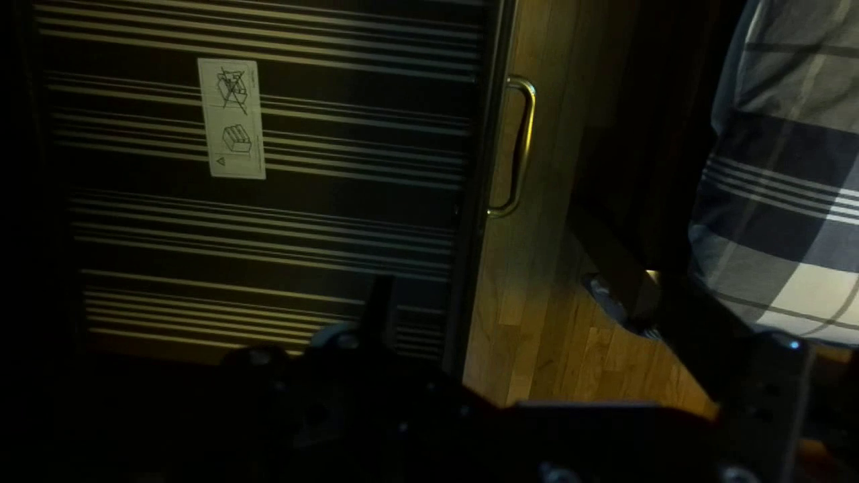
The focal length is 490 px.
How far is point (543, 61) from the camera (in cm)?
115.2
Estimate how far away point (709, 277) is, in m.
0.668
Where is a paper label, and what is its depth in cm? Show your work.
Location: (231, 120)
Edges: (227, 59), (237, 177)
Apparent span = √((237 − 227)² + (177 − 59)²) = 118 px
Real span ≈ 9.6 cm
Distance from the camera = focal length × real span ÷ apparent span = 490 × 9.6 ÷ 118 = 39.9 cm
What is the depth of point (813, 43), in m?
0.544
